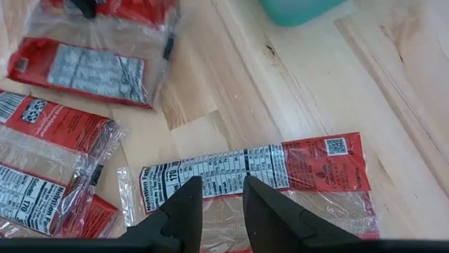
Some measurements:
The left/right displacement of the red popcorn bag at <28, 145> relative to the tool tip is 14.4 cm to the left.
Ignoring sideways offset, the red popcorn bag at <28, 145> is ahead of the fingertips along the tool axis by 8.8 cm.
